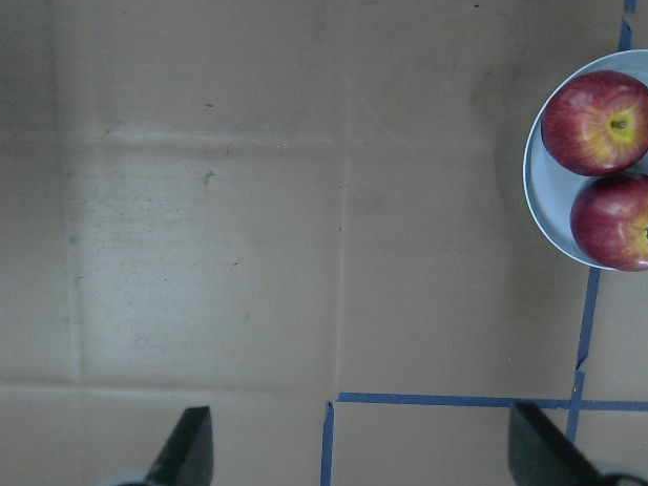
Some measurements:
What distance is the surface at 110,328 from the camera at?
18.1 inches
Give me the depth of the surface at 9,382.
18.5 inches
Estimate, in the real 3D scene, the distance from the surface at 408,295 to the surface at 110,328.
11.1 inches
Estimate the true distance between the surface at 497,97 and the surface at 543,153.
2.5 inches
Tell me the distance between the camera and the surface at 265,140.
16.8 inches
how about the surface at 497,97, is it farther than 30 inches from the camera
no
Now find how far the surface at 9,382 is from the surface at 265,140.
13.5 inches
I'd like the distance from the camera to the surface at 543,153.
16.5 inches
